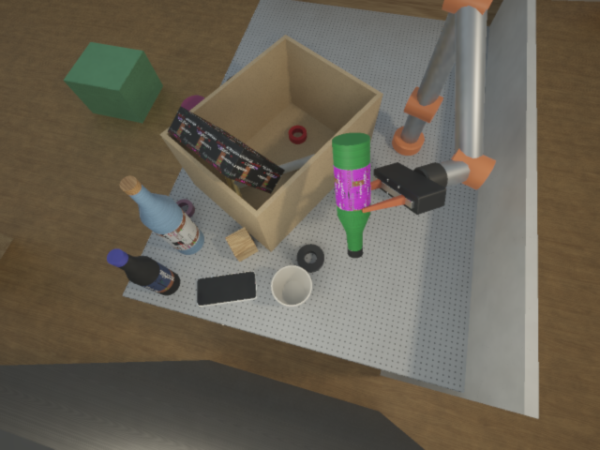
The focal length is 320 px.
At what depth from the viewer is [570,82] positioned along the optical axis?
7.097 feet

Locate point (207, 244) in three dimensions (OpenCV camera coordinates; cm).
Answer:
(-23.9, 5.0, 83.2)

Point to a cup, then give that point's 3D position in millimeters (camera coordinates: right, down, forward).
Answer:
[292, 286], at (-19, 149, 777)

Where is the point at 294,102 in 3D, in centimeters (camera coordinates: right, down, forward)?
(-1.6, -37.4, 98.2)

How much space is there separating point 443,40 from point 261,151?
1.708 feet

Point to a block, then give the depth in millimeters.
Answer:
[241, 244], 770 millimeters

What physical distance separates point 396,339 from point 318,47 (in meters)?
0.946

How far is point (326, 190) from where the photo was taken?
84.9 cm

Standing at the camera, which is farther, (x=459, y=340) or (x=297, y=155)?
(x=297, y=155)

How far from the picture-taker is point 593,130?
2011mm

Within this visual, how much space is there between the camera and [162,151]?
208.9 centimetres

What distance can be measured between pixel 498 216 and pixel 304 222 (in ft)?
1.470

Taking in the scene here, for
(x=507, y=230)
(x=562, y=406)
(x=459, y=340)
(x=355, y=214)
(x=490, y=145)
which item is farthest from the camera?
(x=562, y=406)

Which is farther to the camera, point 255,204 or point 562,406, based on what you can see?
point 562,406

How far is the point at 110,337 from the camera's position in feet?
5.435

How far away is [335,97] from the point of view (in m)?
0.826

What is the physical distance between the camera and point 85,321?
1694mm

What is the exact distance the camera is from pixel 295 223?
2.702ft

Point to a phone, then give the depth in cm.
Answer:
(227, 289), 77.7 cm

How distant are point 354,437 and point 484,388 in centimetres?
33.5
